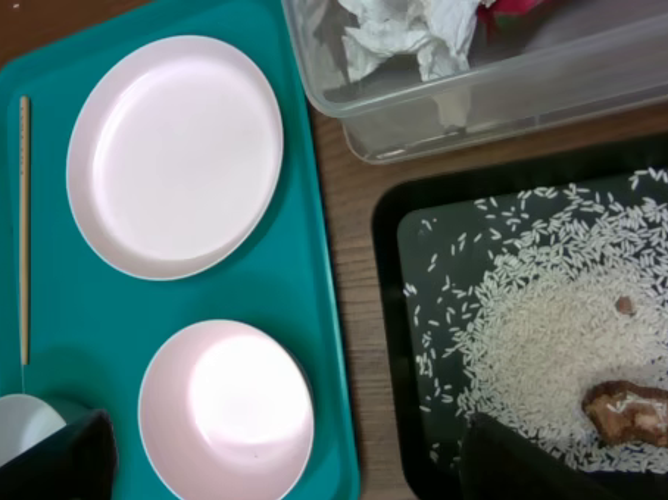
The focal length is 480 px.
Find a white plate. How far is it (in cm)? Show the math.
Pixel: (177, 137)
Edges: (175, 37), (175, 278)
Apparent span = 278 − 37 = 241 px
True span ≈ 18.3 cm
Depth = focal length × true span / apparent span = 480 × 18.3 / 241 = 36.4 cm
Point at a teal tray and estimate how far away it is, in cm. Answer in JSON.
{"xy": [108, 315], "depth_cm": 38.7}
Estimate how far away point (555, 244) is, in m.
0.283
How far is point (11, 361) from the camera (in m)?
0.410
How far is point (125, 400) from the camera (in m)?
0.374
